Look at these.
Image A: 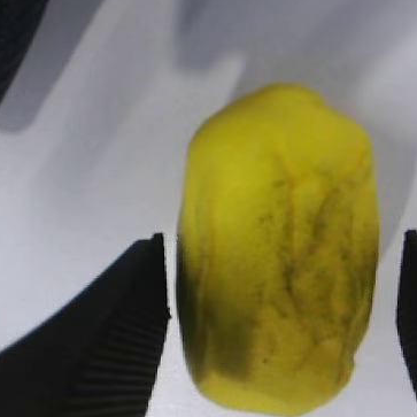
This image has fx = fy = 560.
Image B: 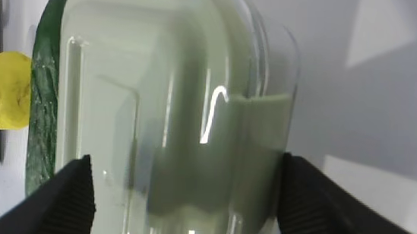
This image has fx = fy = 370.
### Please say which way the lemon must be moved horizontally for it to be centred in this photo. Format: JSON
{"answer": "right"}

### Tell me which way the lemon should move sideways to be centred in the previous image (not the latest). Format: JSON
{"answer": "left"}

